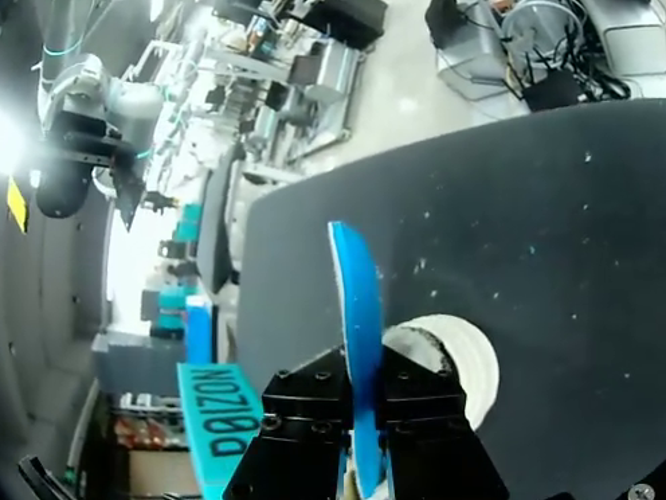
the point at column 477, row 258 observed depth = 17 centimetres
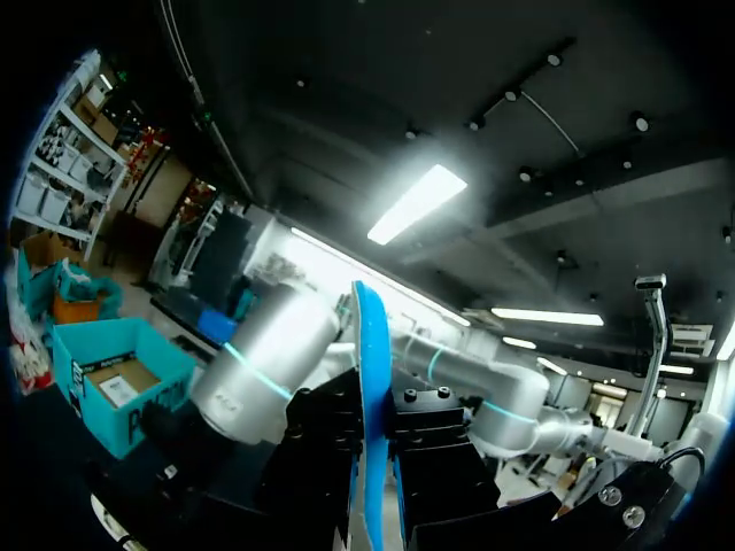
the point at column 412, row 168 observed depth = 258 centimetres
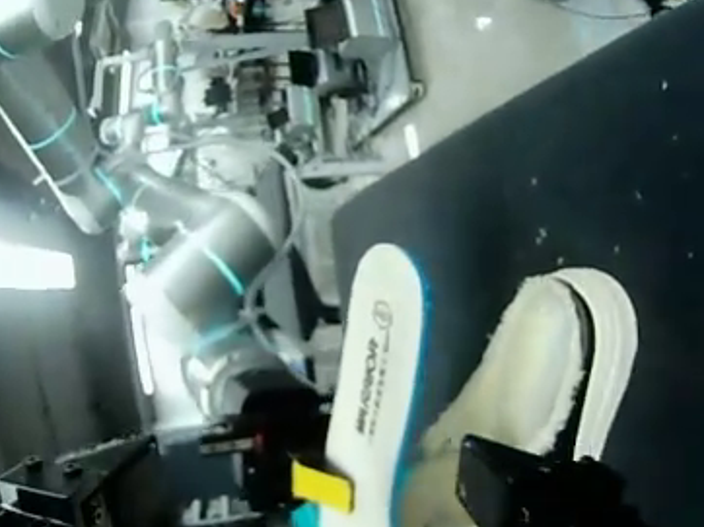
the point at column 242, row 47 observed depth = 189 centimetres
